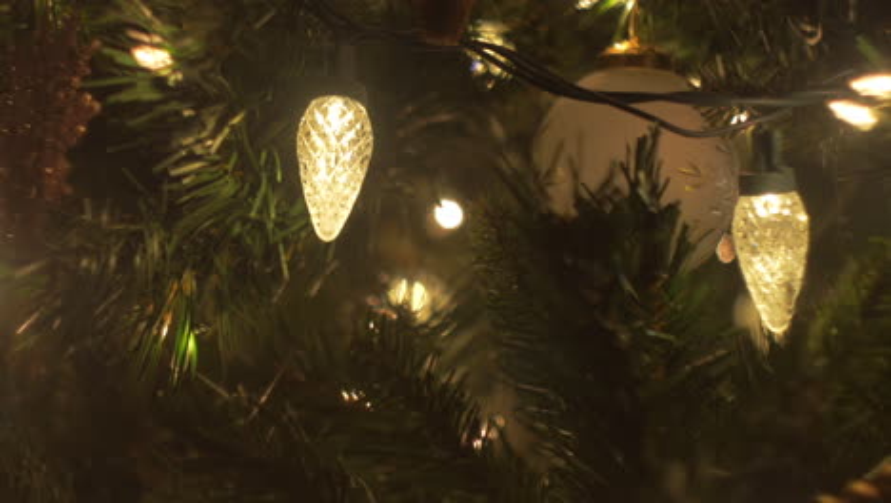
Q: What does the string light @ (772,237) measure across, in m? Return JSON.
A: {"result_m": 0.018}
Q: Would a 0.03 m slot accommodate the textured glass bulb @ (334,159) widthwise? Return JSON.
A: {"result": true}
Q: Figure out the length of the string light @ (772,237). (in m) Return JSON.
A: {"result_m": 0.051}
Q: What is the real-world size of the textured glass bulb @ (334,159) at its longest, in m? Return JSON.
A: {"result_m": 0.037}
